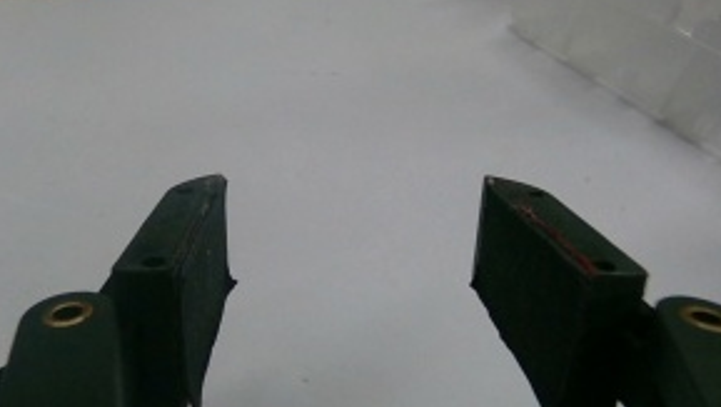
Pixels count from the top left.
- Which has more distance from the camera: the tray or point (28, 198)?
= tray
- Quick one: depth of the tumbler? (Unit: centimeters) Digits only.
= Not found
